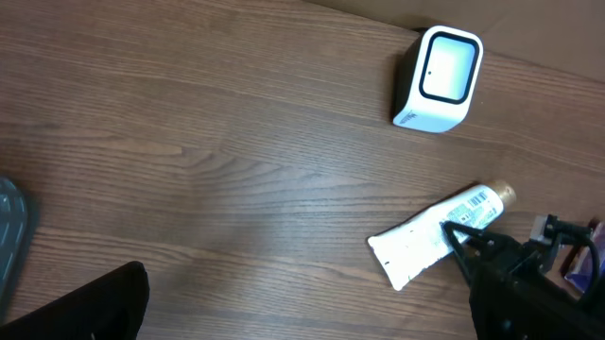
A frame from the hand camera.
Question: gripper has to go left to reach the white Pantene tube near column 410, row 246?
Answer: No

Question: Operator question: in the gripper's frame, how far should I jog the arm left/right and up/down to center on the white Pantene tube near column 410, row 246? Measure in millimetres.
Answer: It's 149 millimeters to the right and 213 millimeters down in the gripper's frame.

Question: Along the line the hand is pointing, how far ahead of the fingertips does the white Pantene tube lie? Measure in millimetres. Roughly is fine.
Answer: I'd say 271 millimeters.

